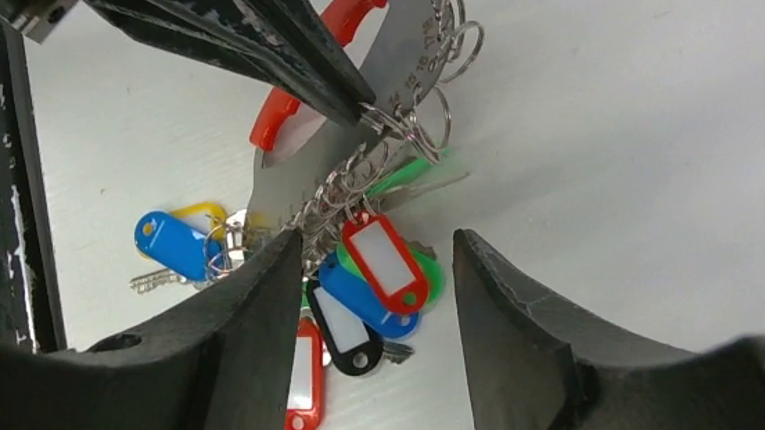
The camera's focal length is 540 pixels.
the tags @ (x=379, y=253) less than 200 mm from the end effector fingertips Yes.
